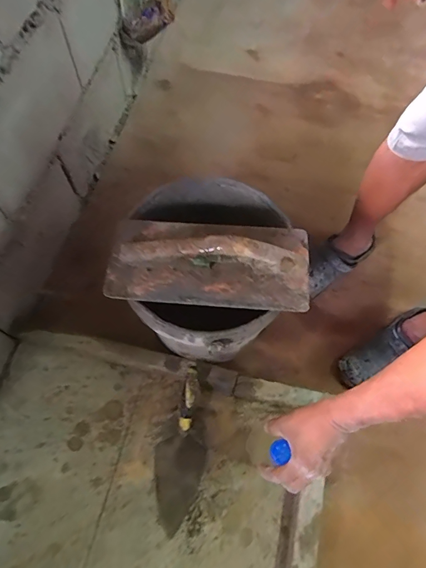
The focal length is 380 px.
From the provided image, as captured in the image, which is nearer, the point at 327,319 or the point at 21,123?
the point at 21,123

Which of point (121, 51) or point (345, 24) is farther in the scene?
point (345, 24)

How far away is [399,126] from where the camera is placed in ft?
2.182

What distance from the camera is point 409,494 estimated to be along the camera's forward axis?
80.4 cm

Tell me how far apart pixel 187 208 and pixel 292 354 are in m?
0.419

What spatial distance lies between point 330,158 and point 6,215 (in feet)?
2.845

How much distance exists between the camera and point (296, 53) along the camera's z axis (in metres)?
1.414

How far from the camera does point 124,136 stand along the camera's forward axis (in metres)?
1.170

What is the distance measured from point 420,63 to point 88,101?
50.04 inches

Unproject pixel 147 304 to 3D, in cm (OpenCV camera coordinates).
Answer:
(-10.3, 3.3, 59.7)

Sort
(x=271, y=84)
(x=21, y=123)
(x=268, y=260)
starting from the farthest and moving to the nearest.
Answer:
1. (x=271, y=84)
2. (x=21, y=123)
3. (x=268, y=260)

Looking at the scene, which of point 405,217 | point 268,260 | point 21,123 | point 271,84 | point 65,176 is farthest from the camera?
point 271,84

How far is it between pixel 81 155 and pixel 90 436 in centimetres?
70.0

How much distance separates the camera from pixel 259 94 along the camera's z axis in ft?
4.272

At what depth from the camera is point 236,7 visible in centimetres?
149.6

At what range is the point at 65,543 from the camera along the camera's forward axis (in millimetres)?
732

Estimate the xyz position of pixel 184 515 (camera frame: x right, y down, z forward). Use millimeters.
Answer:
(-56, 457, 750)

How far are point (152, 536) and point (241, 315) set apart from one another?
0.497m

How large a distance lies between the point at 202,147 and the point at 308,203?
0.383m

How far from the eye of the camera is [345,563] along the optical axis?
0.739m

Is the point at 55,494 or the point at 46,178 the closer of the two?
the point at 55,494

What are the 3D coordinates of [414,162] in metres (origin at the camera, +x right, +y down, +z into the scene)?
(0.366, -0.221, 0.692)

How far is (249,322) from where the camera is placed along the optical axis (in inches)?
23.36
